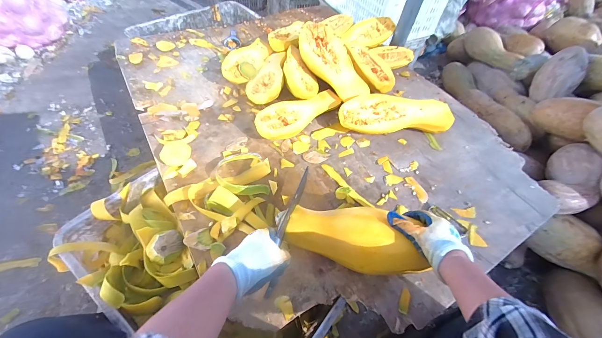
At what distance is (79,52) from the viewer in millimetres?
1444

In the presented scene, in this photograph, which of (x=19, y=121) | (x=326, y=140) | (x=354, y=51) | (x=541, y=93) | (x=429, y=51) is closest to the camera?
(x=326, y=140)

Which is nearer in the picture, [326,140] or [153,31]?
[326,140]

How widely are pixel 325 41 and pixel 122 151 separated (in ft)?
2.875

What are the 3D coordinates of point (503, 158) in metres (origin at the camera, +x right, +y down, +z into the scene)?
(0.590, -0.031, 0.782)

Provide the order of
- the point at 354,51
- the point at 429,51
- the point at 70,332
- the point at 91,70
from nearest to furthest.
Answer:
the point at 70,332
the point at 354,51
the point at 91,70
the point at 429,51

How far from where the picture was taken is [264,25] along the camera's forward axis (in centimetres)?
119.6

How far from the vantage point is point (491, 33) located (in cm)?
150.9

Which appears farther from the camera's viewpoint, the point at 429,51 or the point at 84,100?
the point at 429,51

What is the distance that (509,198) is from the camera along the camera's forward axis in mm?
688

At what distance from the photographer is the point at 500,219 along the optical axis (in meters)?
0.649

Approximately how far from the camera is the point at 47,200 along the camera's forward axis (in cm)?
88.6

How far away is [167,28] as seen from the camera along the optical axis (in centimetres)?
116.7

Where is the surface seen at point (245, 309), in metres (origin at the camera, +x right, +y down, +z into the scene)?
(-0.101, 0.254, 0.484)

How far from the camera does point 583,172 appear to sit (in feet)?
2.569

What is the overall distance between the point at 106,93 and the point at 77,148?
0.348 metres

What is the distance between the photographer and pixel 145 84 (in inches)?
33.10

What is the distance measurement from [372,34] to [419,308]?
1.012m

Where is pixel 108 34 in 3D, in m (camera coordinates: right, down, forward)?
(-1.147, -0.804, 1.599)

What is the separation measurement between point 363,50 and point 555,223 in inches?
31.50

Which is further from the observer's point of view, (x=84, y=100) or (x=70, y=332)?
(x=84, y=100)

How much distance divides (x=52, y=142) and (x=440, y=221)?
1348mm

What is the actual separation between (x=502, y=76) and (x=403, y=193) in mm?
1222
